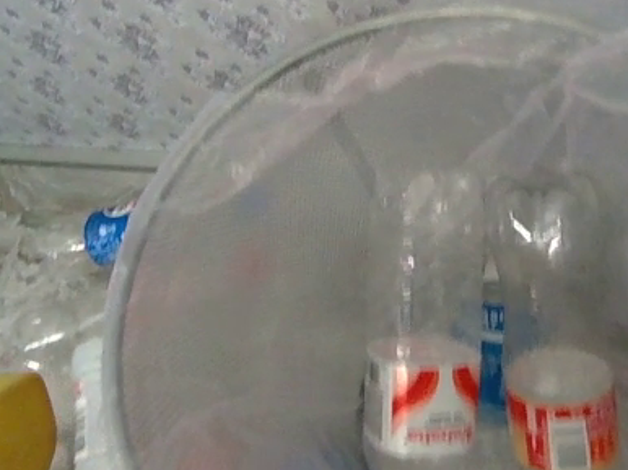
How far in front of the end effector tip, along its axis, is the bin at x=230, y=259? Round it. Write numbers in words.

eight inches

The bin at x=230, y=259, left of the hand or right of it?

left

